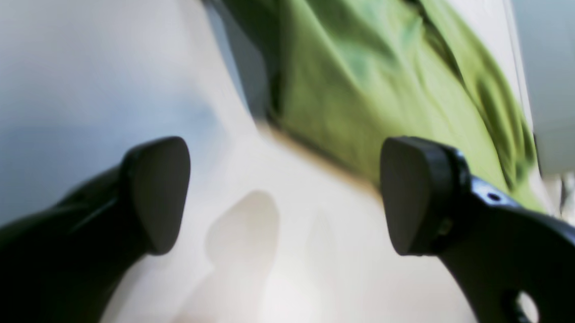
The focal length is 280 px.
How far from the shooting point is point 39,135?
94 mm

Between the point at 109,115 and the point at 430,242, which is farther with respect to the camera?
the point at 109,115

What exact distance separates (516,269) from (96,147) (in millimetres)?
131

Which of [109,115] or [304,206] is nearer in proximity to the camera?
[109,115]

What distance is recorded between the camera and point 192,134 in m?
0.127

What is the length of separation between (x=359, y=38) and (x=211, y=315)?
16.7 centimetres

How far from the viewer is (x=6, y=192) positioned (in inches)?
3.40

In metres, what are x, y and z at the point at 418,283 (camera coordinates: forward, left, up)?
(0.215, -0.104, -0.097)

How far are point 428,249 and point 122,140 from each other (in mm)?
114

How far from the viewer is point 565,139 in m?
0.561

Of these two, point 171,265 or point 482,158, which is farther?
point 482,158

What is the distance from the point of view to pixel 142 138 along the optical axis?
4.51 inches

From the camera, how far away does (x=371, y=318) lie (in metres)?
0.173

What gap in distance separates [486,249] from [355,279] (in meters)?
0.123

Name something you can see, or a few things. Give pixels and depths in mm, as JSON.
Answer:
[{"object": "t-shirt", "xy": [367, 78], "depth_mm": 148}]

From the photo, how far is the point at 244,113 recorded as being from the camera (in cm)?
14.7

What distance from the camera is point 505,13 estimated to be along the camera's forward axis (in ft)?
2.092

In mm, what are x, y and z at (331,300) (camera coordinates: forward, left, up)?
(156, -25, -81)
